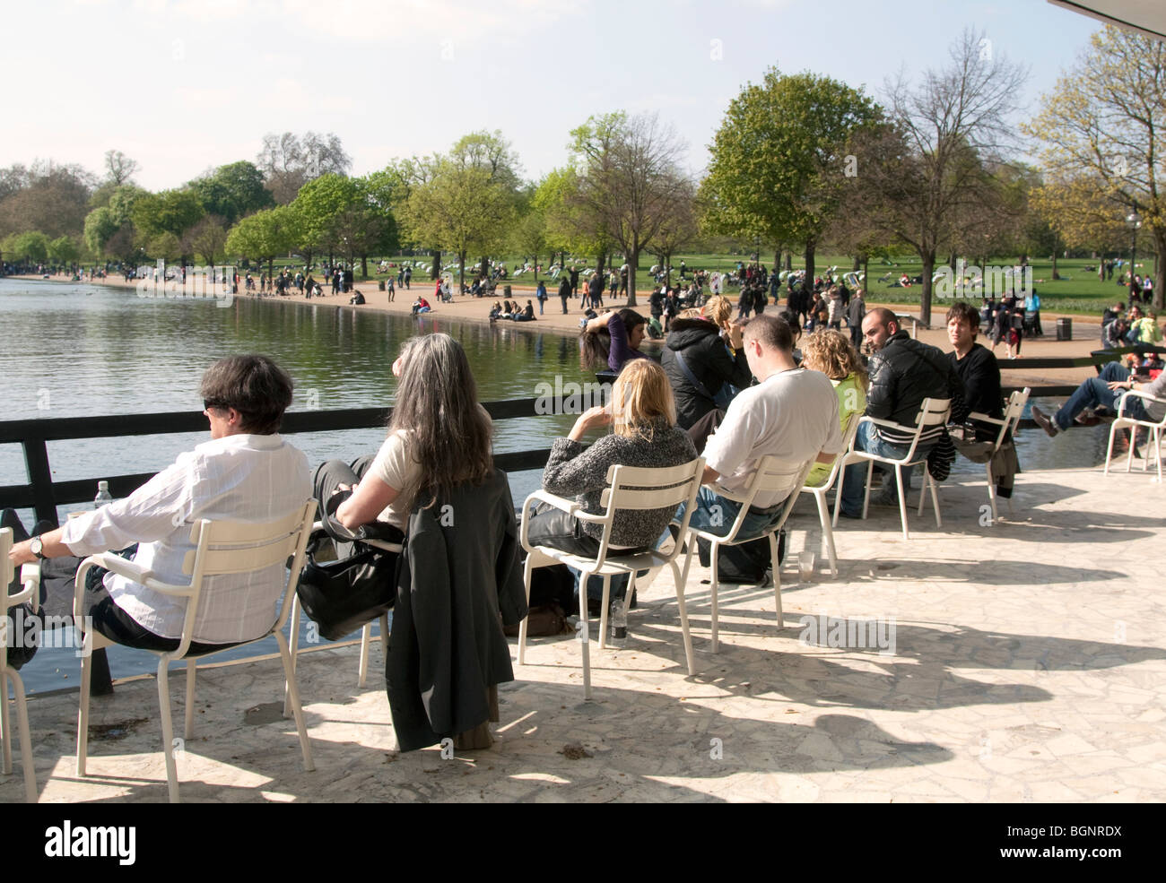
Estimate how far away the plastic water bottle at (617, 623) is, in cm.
543.0
